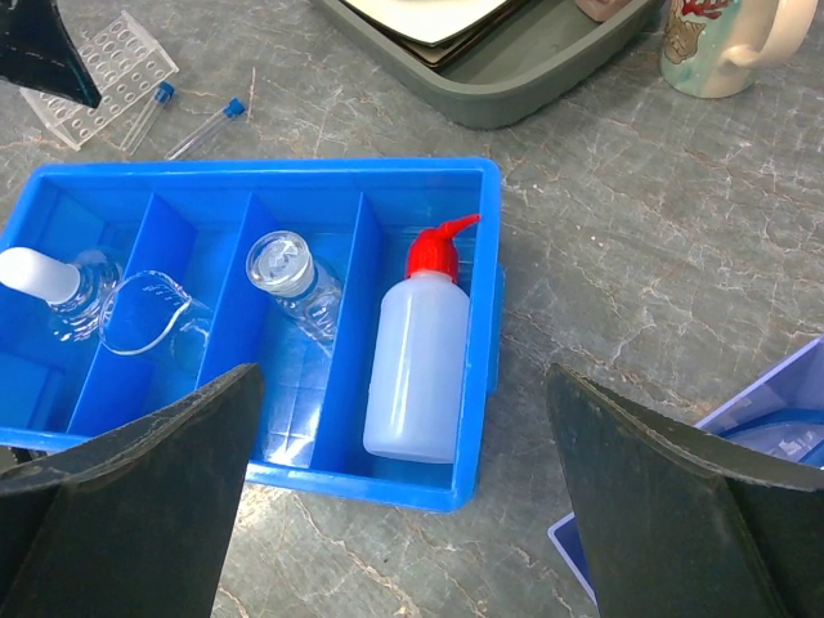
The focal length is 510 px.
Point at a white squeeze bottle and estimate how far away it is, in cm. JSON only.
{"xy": [413, 408], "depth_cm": 27.8}
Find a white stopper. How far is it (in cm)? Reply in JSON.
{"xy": [49, 280], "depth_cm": 32.5}
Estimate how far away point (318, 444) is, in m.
0.284
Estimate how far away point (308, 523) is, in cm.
32.4
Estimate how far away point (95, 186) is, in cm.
37.3
